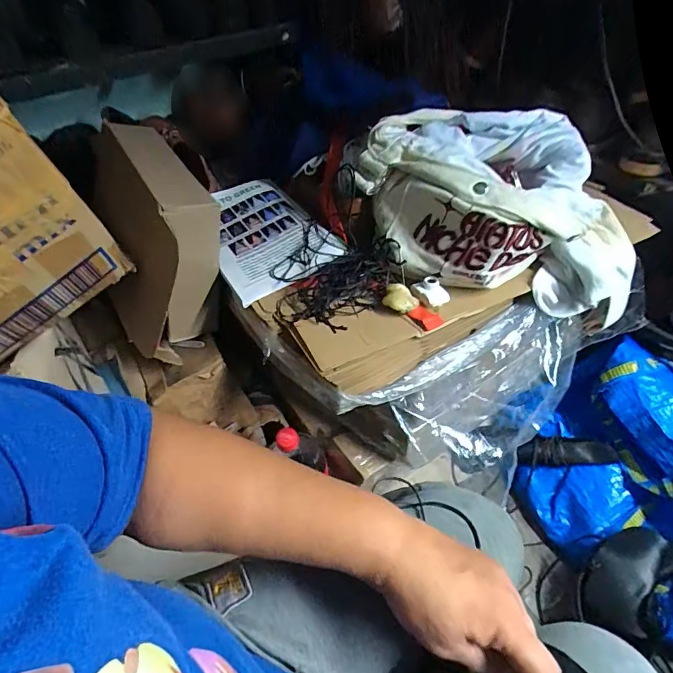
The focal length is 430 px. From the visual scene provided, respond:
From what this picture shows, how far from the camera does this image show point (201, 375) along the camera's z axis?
1.897ft

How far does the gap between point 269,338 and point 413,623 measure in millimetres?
335

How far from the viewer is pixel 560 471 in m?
0.764

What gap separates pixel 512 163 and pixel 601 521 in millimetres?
590

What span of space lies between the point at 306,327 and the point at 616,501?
0.605 meters

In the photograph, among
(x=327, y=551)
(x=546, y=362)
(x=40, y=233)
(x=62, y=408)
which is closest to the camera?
(x=62, y=408)

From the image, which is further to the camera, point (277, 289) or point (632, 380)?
point (632, 380)

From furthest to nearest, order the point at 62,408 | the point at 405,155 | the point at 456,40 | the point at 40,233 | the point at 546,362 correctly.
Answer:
the point at 456,40 > the point at 546,362 > the point at 405,155 > the point at 40,233 > the point at 62,408

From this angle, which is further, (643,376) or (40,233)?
(643,376)

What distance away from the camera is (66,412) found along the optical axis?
25.1cm

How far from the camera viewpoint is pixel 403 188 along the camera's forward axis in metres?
0.515

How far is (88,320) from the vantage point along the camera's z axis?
718 millimetres

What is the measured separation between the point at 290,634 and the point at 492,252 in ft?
1.336

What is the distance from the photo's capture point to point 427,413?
50.2 cm

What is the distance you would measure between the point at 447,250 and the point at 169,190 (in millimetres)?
395

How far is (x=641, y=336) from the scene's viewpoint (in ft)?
2.408

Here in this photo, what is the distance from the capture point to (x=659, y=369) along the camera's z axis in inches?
27.75

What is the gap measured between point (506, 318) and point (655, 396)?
0.339 metres

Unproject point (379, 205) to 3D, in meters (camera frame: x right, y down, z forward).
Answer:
(0.054, -0.166, 0.540)

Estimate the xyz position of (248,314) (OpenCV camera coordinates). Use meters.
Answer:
(-0.113, -0.028, 0.547)

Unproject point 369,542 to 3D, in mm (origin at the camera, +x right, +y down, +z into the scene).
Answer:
(21, 134, 277)

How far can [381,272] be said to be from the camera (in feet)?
1.779

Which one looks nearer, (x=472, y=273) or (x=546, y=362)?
(x=472, y=273)
